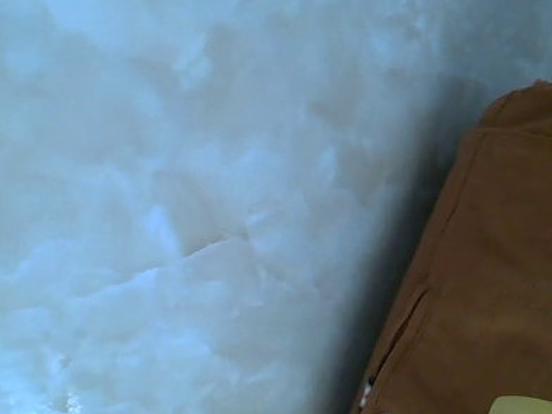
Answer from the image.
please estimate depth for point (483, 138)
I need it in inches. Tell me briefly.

Point (483, 138) lies at roughly 10.0 inches from the camera.

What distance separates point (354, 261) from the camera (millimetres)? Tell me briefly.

In this image, the depth of point (354, 261) is roughly 284 millimetres.

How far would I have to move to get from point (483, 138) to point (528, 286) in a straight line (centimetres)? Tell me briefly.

The direct distance between point (483, 138) and point (528, 286) works out to 6.6 centimetres.

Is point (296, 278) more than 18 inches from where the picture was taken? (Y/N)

N

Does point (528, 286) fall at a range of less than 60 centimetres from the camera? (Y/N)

Y

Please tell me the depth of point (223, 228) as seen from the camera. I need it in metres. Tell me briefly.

Point (223, 228) has a depth from the camera of 0.225 metres.

